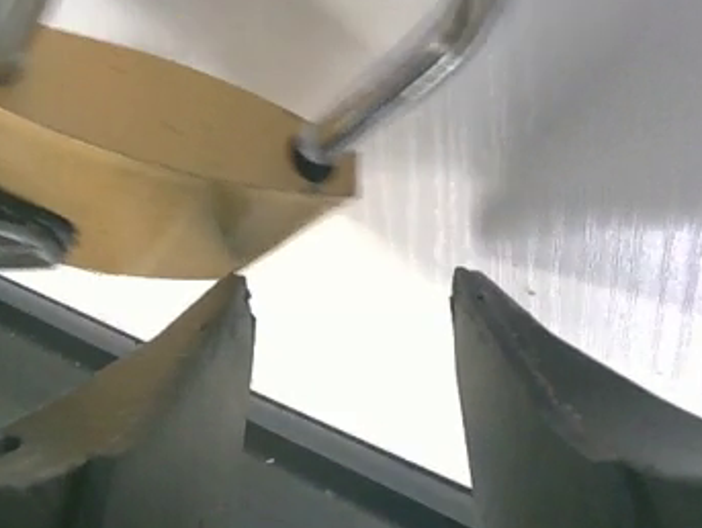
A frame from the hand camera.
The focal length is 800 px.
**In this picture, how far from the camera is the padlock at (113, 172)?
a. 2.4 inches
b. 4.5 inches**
b.

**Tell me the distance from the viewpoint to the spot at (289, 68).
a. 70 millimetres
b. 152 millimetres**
b.

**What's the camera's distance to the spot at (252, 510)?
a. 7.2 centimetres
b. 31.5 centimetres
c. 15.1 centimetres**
b.

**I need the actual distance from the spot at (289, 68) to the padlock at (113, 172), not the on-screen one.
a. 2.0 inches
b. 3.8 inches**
a.

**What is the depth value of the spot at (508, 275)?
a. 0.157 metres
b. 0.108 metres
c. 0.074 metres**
a.

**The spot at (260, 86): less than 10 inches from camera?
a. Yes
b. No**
a.

